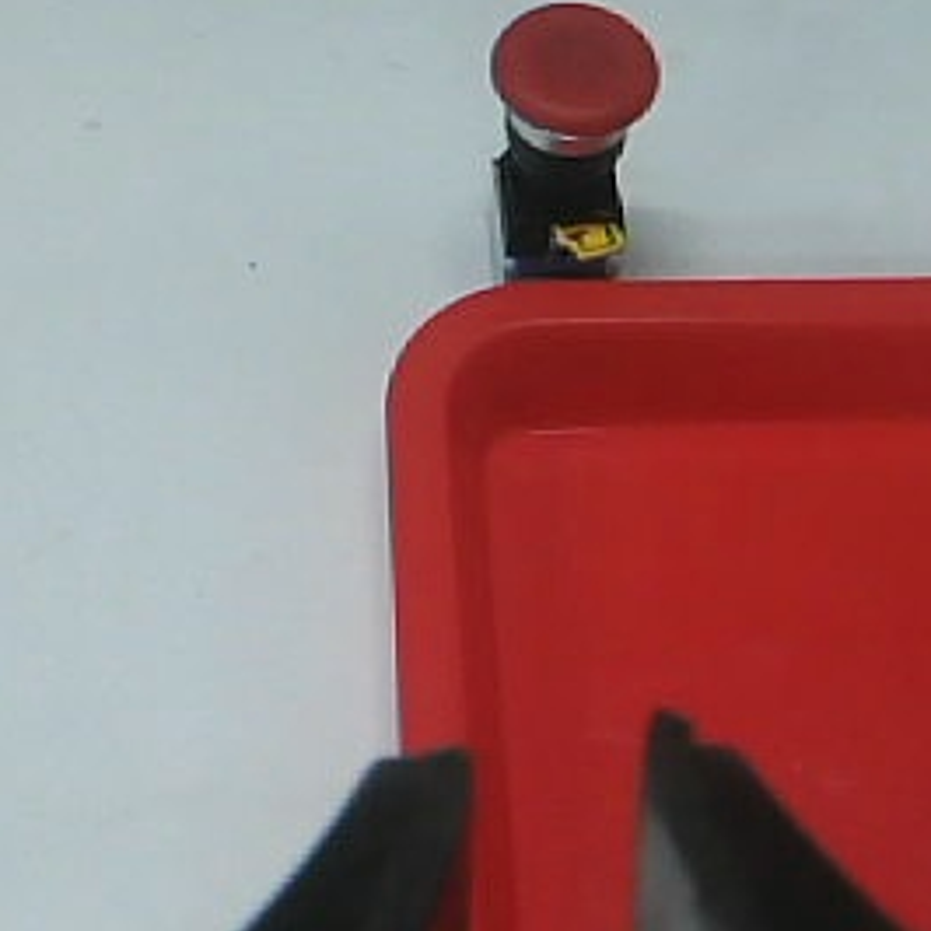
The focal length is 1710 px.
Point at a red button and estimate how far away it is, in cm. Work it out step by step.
Location: (575, 68)
Edges: (491, 71), (656, 71)
Size in pixels = 656 - 491 = 165 px
Real size ≈ 3.7 cm
Depth = focal length · real size / size in pixels = 1710 · 3.7 / 165 = 38.3 cm
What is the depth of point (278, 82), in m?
0.478
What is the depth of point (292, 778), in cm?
37.1
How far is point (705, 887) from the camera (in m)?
0.095
